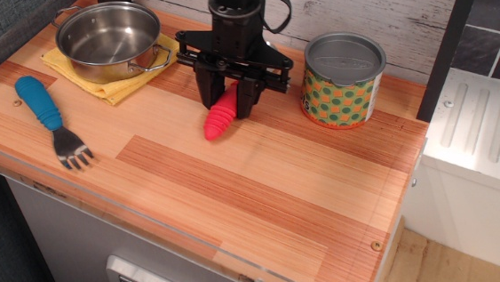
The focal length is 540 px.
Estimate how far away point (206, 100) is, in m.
0.480
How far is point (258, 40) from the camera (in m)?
0.451
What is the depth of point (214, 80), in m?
0.470
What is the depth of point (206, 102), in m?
0.482
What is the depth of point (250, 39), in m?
0.434
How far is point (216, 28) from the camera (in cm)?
42.2
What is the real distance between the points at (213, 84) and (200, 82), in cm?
1.3
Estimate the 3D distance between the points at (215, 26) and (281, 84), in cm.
7.3
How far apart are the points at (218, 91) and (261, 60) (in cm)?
7.1
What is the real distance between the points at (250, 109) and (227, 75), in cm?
3.6
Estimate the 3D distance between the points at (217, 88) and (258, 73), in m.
0.055
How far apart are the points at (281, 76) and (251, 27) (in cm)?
4.7
